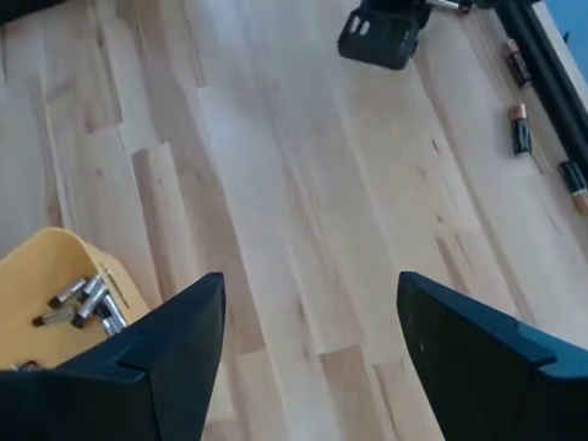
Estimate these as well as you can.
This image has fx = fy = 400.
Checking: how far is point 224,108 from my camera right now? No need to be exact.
Approximately 42 centimeters.

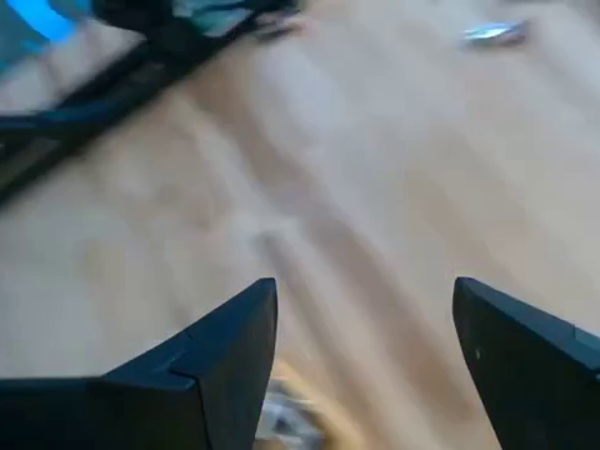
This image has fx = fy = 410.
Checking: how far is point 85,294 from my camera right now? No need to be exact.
Approximately 43 centimeters.

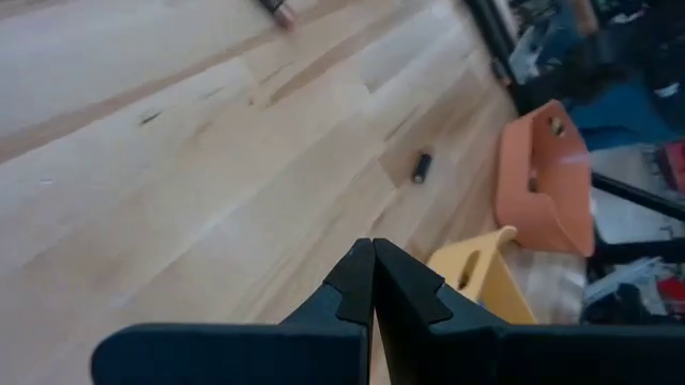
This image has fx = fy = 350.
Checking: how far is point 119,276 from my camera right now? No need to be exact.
Approximately 19 centimeters.

